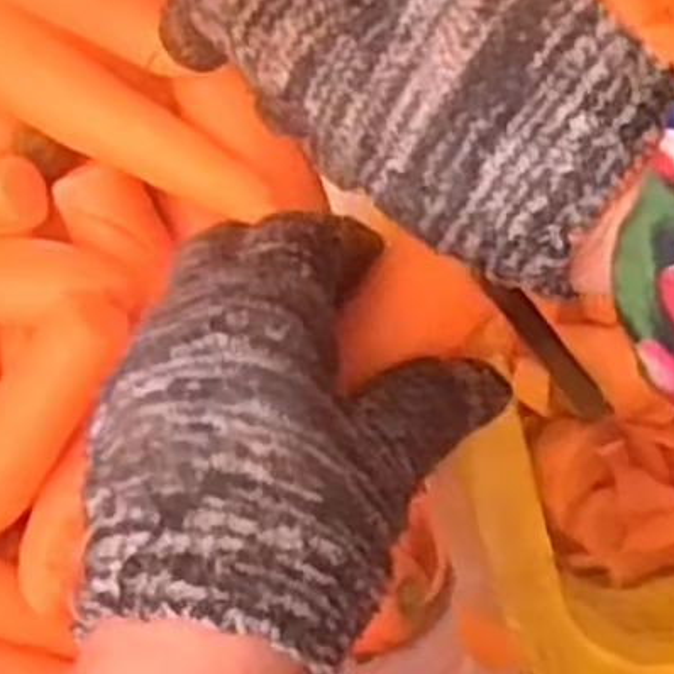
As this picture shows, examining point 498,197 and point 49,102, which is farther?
point 49,102

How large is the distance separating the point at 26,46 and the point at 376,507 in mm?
306

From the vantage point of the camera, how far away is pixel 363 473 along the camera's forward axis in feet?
0.97

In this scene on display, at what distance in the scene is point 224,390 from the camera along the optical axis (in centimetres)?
28.6

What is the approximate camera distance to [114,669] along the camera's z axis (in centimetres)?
27.9

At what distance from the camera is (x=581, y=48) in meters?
0.26

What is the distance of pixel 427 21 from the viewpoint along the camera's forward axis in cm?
25.7

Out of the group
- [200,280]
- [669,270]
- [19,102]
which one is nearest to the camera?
[669,270]

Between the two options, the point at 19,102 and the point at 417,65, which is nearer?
the point at 417,65

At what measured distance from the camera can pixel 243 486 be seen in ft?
0.92

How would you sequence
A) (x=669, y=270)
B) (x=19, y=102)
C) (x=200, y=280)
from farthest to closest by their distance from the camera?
(x=19, y=102)
(x=200, y=280)
(x=669, y=270)

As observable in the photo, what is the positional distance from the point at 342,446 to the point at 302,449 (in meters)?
0.01

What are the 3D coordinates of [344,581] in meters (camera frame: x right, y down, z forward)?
(0.002, 0.053, 0.284)

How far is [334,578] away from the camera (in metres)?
0.28

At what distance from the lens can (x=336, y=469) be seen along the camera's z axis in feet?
0.95

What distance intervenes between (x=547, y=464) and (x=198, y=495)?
191 mm

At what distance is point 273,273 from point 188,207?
242 mm

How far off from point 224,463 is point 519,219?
0.263ft

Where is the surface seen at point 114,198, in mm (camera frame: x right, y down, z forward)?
(-89, -55, 529)

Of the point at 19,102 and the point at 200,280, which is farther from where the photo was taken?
the point at 19,102

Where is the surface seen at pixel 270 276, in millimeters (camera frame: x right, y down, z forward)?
(-15, -14, 301)

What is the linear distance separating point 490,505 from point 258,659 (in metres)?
0.12

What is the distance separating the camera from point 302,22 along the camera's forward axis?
26.7cm
